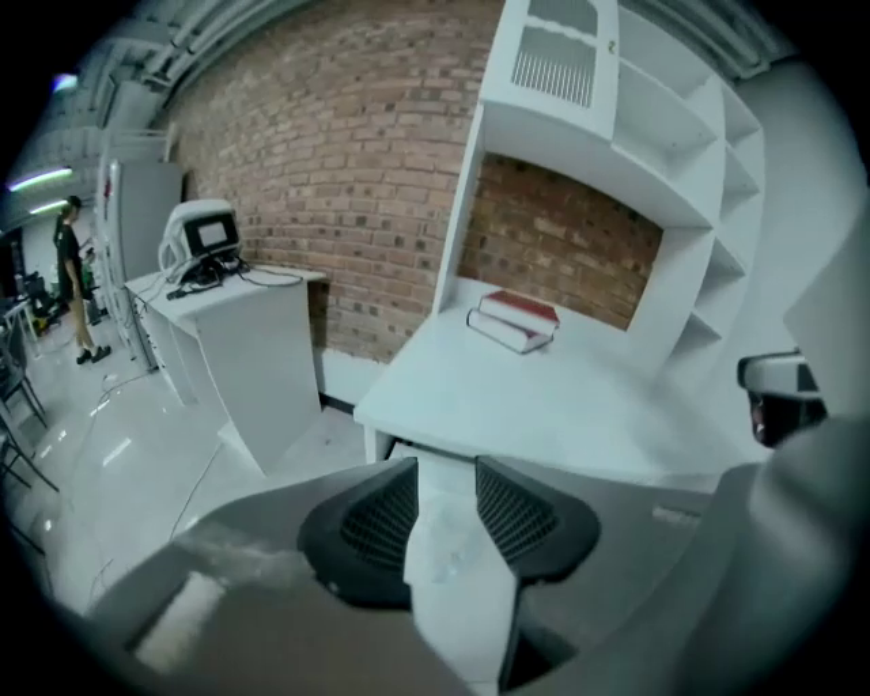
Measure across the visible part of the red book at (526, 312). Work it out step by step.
Actual size ≈ 16.1 cm
Edges: (481, 298), (557, 323)
Size in pixels = √((557 - 481)² + (323 - 298)²) = 80 px
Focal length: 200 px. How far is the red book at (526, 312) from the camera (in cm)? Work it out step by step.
Distance = focal length × actual size / size in pixels = 200 × 16.1 / 80 = 40.3 cm
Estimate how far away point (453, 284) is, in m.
0.663
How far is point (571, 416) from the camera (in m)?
0.258
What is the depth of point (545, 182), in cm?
52.6
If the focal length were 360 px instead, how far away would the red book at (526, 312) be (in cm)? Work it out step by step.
Distance = focal length × actual size / size in pixels = 360 × 16.1 / 80 = 72.5 cm
